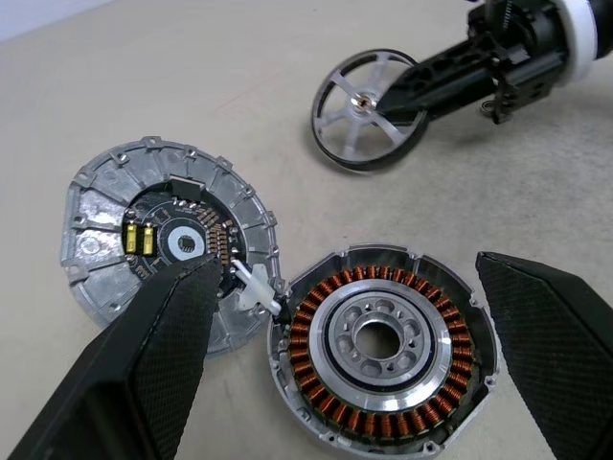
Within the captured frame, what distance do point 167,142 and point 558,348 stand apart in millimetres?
138

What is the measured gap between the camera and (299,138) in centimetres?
26.8

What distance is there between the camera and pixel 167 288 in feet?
0.241

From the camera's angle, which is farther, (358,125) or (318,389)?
(358,125)

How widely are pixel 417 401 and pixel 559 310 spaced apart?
0.280 feet

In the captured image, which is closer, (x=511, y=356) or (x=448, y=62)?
(x=511, y=356)

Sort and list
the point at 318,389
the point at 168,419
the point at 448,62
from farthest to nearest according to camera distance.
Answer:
the point at 448,62 > the point at 318,389 > the point at 168,419

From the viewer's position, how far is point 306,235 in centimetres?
21.5

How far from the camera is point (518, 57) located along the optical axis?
0.640 ft

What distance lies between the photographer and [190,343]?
7.9 centimetres

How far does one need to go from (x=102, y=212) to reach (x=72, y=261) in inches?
0.73

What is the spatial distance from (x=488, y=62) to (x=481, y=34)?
0.018 metres

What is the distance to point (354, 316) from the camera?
16.4 cm

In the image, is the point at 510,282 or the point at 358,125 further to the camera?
the point at 358,125

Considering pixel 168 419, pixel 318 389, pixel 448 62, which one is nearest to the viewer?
pixel 168 419

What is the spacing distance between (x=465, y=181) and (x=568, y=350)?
0.612 feet

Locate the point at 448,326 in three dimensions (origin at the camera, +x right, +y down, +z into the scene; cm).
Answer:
(6.0, 4.0, 15.7)

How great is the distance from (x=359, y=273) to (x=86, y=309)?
0.360ft

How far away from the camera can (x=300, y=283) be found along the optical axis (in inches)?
6.59

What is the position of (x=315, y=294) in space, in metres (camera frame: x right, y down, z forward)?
(0.004, 0.028, 0.167)

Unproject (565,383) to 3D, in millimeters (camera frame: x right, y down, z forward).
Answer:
(48, 28, 68)

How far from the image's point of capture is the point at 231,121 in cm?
28.7

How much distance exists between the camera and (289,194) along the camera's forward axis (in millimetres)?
235
